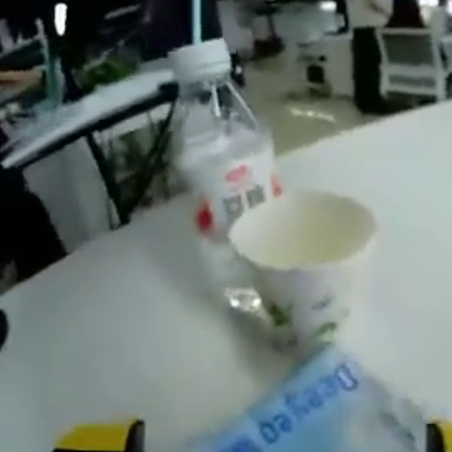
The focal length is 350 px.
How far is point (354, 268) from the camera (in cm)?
16.2
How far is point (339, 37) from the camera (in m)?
3.298
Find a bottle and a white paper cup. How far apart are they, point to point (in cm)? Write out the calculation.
Bottle: at (223, 148), depth ≈ 17.7 cm
White paper cup: at (304, 243), depth ≈ 17.5 cm
Gap in the image plane ≈ 6.6 cm
Depth gap = 17.7 − 17.5 = 0.2 cm
Straight-line distance = √(gap in the image plane² + depth gap²) = √(6.6² + 0.2²) = 6.6 cm
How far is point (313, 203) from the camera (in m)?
0.199
